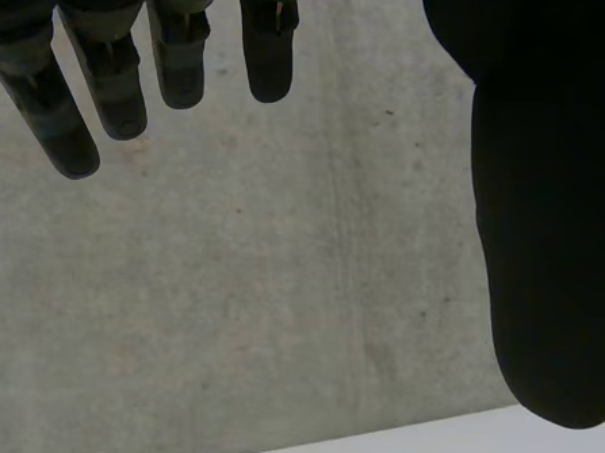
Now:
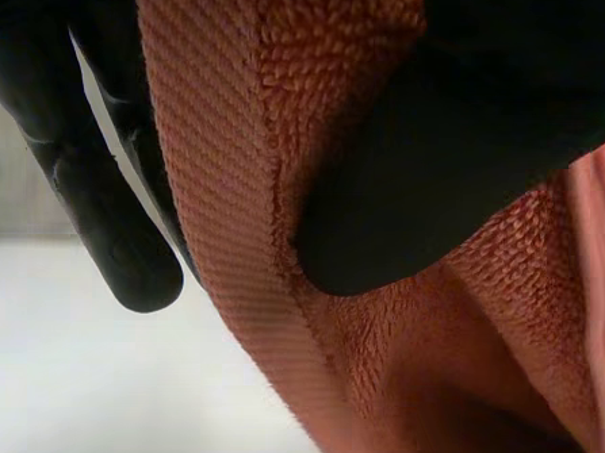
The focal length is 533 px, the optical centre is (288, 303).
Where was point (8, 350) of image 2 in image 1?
out of view
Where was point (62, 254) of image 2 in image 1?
out of view
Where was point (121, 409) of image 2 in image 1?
out of view
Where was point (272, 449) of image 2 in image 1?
out of view
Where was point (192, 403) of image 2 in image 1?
out of view
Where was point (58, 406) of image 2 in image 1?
out of view
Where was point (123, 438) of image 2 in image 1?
out of view
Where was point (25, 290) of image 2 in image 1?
out of view
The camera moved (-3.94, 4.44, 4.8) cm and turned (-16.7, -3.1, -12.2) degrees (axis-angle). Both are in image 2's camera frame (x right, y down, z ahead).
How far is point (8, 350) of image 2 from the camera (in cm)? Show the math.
In image 1: out of view, so can't triangulate
Depth: about 41.2 cm
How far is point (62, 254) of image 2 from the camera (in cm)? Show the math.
In image 1: out of view, so can't triangulate
Depth: about 62.2 cm
